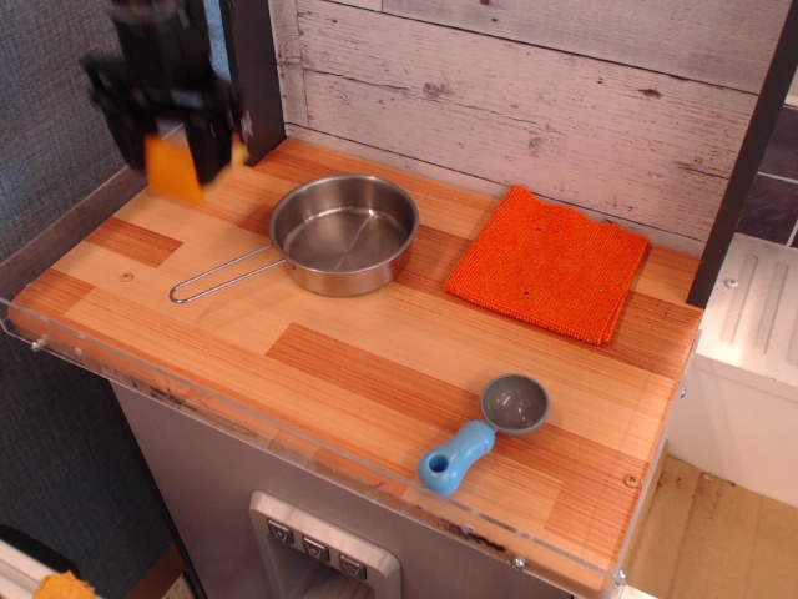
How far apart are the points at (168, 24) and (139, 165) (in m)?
0.101
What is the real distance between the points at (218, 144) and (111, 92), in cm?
6.8
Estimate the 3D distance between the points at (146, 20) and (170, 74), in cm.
3.4
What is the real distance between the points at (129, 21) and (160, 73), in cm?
3.3
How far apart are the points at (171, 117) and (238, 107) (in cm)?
4.6
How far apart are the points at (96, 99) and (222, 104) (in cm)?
8.3
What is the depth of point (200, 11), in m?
0.420
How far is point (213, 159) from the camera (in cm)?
43.7
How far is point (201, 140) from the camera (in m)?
0.428
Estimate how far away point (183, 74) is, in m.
0.421
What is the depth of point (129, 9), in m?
0.380
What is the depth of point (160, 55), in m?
0.399
